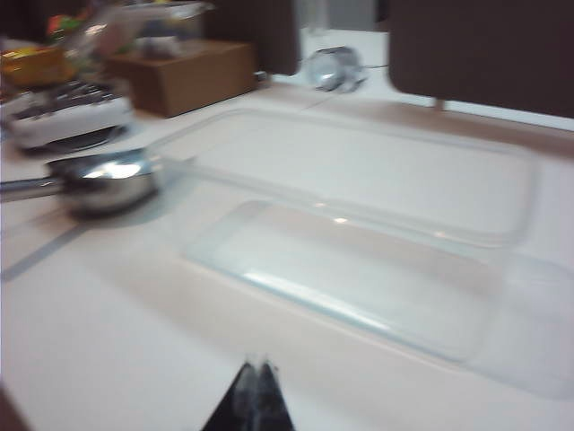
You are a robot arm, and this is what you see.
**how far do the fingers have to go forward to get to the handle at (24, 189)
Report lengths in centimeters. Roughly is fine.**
Roughly 26 cm.

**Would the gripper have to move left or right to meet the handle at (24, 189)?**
Left.

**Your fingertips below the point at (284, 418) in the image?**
No.

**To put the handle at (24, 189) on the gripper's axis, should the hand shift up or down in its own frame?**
Down.

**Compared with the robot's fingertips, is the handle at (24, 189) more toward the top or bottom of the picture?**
Top.

